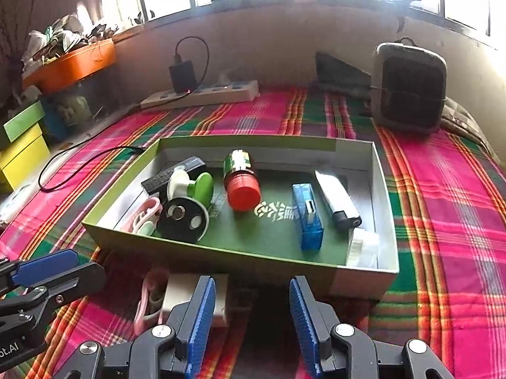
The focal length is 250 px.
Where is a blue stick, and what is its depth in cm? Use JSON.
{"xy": [306, 216], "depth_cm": 16.8}
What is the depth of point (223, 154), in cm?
26.8
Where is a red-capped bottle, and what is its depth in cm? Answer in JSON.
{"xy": [242, 184], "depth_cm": 19.7}
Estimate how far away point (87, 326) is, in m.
0.150
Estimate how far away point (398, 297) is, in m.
0.142
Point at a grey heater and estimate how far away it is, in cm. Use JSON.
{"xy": [410, 87], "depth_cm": 25.5}
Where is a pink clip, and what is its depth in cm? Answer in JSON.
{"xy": [148, 301], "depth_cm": 14.9}
